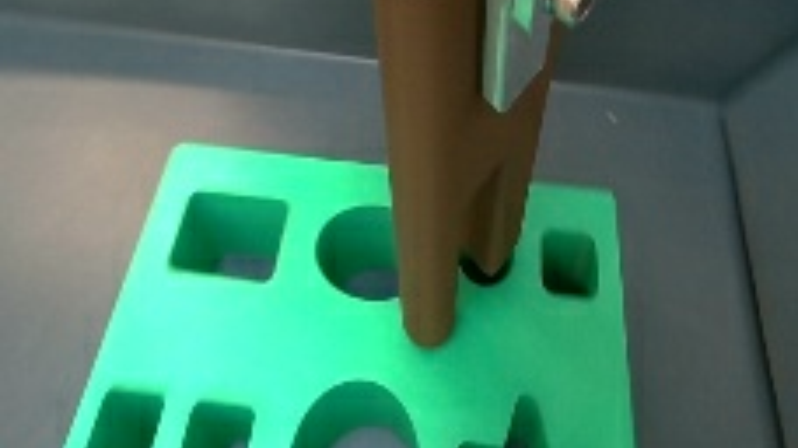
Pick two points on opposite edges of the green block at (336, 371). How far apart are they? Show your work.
Real span ~ 23.3 cm
Endpoints: (92, 371), (628, 371)
Span in the image = 628 - 92 = 536 px
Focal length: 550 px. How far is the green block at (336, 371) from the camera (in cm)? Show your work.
Depth = focal length * real span / span in the image = 550 * 23.3 / 536 = 23.9 cm
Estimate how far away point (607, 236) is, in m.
0.268
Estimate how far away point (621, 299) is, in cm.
25.3
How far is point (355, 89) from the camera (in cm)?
37.8
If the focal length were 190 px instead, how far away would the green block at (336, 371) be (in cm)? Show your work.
Depth = focal length * real span / span in the image = 190 * 23.3 / 536 = 8.3 cm
